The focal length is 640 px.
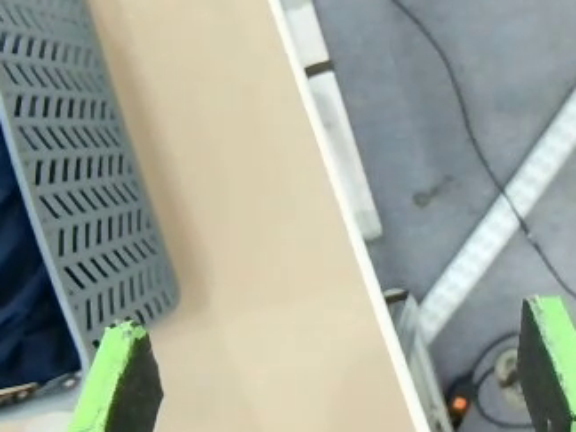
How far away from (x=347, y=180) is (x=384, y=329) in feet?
2.982

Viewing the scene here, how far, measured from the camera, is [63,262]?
0.286 meters

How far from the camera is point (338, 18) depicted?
1.252 metres

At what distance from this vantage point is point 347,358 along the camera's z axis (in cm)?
38.2

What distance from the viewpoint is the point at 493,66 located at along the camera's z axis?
118.7 centimetres

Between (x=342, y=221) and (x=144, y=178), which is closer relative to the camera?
(x=342, y=221)

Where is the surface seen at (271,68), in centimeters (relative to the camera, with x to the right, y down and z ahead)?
(-1.1, -8.5, 37.1)

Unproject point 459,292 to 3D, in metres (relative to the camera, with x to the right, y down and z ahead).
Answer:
(0.339, 0.154, 1.255)

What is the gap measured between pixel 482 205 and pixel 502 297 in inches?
7.54

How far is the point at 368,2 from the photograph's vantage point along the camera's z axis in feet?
4.040

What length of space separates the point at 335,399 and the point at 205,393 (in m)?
0.085

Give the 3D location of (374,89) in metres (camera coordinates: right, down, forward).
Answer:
(0.168, -0.248, 1.254)

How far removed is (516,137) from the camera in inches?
47.05

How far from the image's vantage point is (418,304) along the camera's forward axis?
1285 millimetres

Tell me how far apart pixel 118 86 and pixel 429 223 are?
955 mm

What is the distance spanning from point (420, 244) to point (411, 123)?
0.792 ft

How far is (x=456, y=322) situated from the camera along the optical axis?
127.2 centimetres

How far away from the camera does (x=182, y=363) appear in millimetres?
411

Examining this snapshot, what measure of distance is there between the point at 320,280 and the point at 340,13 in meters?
0.979

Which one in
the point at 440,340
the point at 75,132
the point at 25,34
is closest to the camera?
the point at 25,34

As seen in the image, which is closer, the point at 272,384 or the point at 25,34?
the point at 25,34

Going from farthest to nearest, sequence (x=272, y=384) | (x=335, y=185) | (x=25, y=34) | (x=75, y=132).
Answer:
(x=272, y=384)
(x=335, y=185)
(x=75, y=132)
(x=25, y=34)

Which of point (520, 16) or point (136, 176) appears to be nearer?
point (136, 176)
